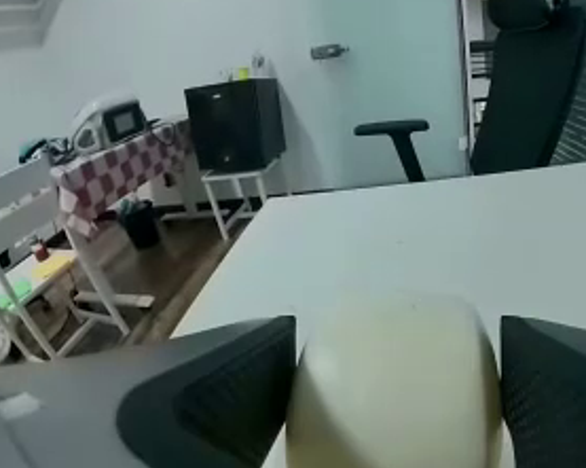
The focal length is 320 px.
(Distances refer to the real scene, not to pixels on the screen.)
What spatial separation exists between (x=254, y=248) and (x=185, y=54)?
211.5cm

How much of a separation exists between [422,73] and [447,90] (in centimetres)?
19.3

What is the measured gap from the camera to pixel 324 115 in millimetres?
1939

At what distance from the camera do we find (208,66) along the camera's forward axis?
1.999 m

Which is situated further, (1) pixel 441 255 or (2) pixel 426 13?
(2) pixel 426 13

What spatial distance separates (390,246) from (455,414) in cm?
26.8

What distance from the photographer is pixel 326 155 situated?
2.082 m

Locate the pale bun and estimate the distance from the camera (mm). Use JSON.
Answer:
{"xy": [390, 422], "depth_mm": 79}

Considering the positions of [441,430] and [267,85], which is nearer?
[441,430]

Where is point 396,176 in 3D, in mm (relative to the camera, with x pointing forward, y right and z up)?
(2016, 676, 371)

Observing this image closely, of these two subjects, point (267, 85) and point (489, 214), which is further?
point (267, 85)

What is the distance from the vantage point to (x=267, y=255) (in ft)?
1.271

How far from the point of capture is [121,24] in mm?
2033

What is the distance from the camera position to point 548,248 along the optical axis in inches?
9.61

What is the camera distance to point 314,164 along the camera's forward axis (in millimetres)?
2139

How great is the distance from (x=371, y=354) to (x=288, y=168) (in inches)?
85.87

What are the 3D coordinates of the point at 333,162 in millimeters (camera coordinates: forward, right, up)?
(2093, 255, 475)

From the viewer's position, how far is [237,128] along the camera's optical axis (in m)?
1.769
